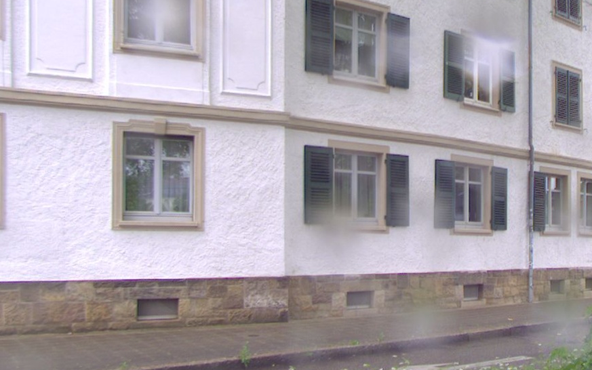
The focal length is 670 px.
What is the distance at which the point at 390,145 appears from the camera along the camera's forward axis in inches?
573

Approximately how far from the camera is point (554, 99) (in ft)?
58.5

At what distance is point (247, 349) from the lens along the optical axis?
9383mm

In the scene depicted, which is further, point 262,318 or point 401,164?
point 401,164

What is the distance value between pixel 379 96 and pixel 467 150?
2.80 m

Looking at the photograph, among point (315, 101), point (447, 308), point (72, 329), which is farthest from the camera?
point (447, 308)

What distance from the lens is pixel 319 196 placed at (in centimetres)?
1364

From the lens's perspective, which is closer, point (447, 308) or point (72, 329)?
point (72, 329)

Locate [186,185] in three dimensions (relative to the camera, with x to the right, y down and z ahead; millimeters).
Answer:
(-1989, 26, 13174)

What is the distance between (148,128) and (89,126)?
0.93 meters

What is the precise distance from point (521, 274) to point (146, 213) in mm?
9413

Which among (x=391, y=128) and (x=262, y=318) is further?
(x=391, y=128)

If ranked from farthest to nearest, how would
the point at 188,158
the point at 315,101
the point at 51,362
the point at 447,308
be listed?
the point at 447,308, the point at 315,101, the point at 188,158, the point at 51,362

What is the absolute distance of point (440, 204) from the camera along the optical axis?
49.8ft

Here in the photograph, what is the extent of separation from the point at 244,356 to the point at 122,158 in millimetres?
4805

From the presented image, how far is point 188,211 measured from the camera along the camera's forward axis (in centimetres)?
1279

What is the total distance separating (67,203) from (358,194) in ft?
18.4

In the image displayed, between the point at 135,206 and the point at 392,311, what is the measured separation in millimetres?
5573

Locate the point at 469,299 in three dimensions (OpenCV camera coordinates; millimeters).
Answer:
(4146, 2620, 15591)

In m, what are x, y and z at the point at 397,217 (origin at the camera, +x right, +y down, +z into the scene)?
(2.21, 0.67, 14.47)

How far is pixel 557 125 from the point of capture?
17.9 metres

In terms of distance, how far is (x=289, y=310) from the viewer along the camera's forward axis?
13166 mm

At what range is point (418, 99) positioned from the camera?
15.0 m
